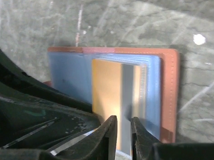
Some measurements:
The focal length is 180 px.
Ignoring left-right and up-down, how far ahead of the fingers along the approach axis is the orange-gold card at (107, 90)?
2.7cm
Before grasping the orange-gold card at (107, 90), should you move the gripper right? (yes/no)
no
